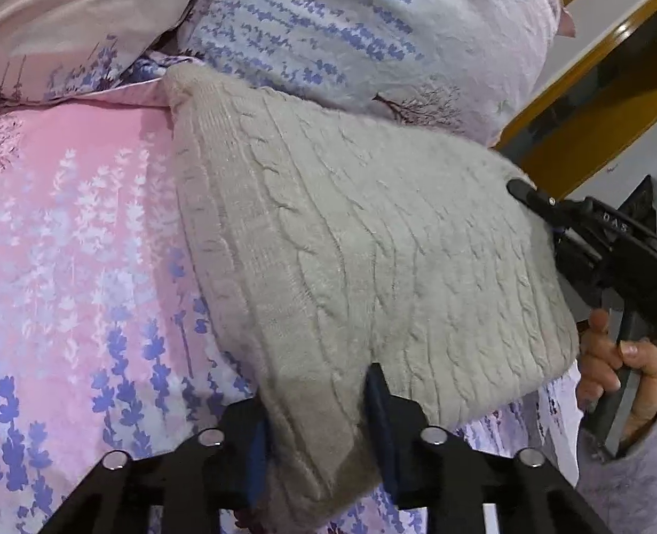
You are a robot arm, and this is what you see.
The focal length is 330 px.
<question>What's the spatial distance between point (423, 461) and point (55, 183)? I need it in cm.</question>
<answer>18.6 centimetres</answer>
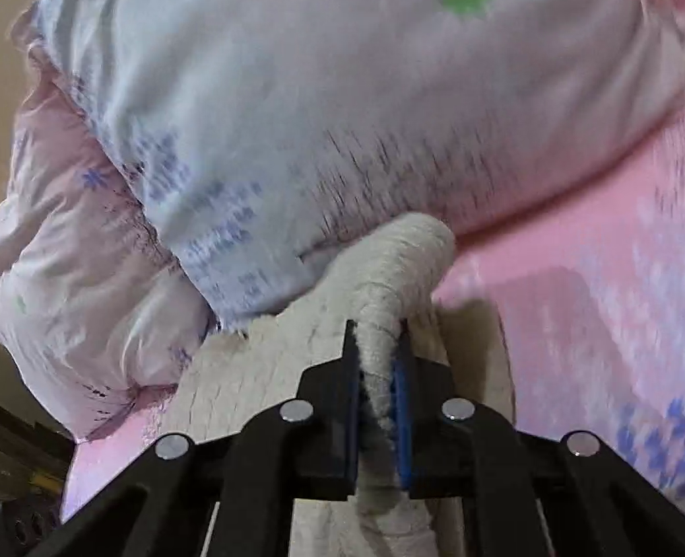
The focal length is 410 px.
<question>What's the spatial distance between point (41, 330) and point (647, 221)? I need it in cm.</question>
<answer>54.8 centimetres</answer>
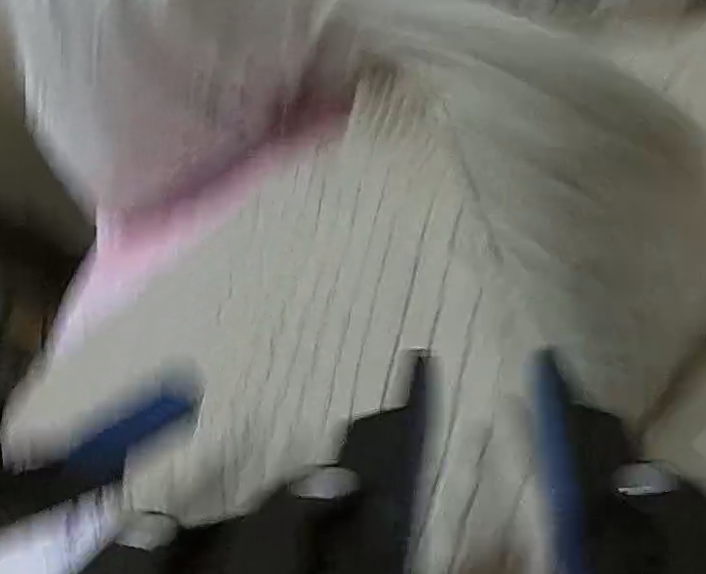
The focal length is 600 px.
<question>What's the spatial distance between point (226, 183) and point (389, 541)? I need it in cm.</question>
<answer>36.8 centimetres</answer>
